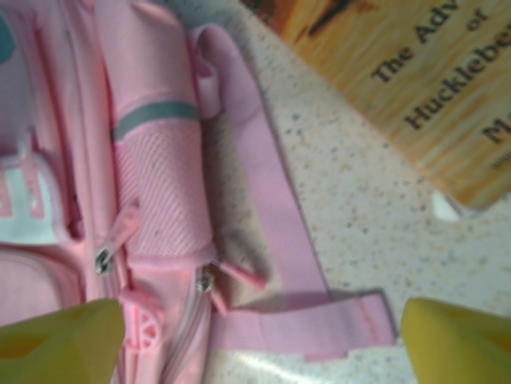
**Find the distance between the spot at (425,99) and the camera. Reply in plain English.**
The spot at (425,99) sits about 12.9cm away.

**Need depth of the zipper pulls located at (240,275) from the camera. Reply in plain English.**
About 18.2cm.

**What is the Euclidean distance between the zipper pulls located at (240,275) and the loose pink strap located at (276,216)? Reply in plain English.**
Estimated: 4.0cm.

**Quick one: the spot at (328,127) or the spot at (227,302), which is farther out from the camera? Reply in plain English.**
Farther: the spot at (227,302)

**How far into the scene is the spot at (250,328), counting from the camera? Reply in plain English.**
Close to 19.7cm.

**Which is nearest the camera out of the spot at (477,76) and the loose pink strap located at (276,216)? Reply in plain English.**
Closer: the spot at (477,76)

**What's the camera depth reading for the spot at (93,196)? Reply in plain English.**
Looks like 18.3cm.

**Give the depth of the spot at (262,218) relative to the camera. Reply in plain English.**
Around 18.7cm.

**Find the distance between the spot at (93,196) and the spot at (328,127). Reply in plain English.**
The distance is about 13.8cm.

